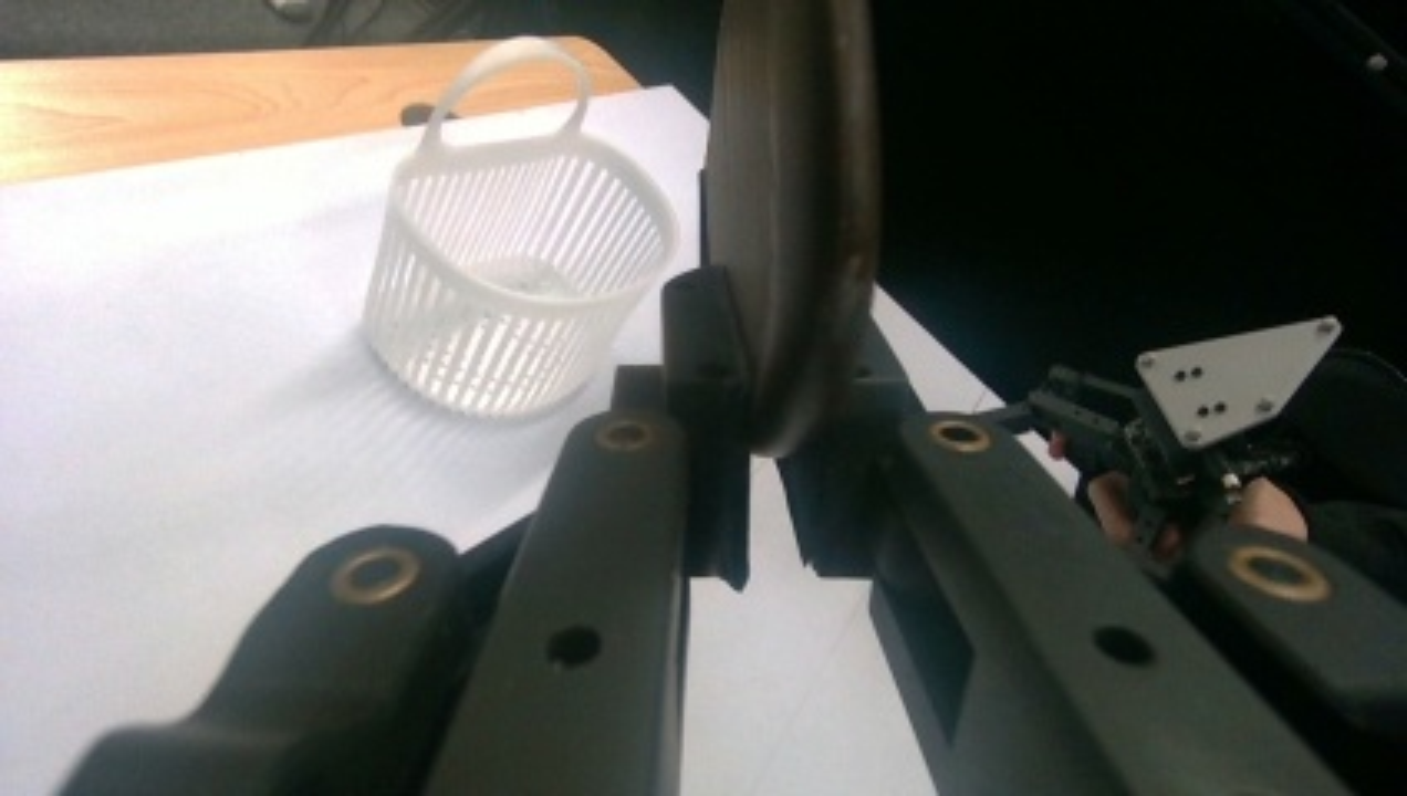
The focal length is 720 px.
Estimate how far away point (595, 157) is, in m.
0.366
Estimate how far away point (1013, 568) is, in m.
0.060
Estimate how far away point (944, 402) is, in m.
0.568
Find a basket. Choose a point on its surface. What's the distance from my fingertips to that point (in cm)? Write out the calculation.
Where the fingertips would meet: at (735, 367), depth: about 10.8 cm
Basket: at (529, 237), depth: about 39.6 cm
Forward = object depth - fingertip depth = 39.6 - 10.8 = 28.8 cm
Right of the fingertips: about -10.1 cm
Down from the fingertips: about -8.4 cm
Total distance = sqrt(forward^2 + right^2 + down^2) = sqrt(28.8^2 + (-10.1)^2 + (-8.4)^2) = 31.7 cm
